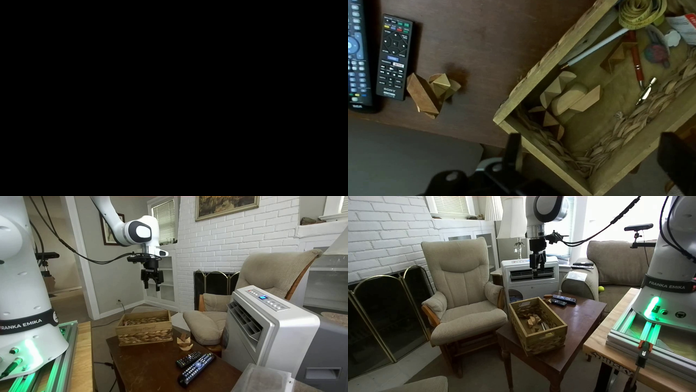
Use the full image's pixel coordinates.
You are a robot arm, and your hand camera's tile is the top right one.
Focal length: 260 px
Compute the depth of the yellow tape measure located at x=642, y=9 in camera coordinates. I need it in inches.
14.1 in
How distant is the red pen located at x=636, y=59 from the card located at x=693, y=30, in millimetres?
89 mm
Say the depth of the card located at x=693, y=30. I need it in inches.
13.8 in
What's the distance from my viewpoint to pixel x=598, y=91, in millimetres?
419 mm
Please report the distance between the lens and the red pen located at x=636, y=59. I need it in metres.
0.412 m
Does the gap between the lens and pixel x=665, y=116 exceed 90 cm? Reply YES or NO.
NO
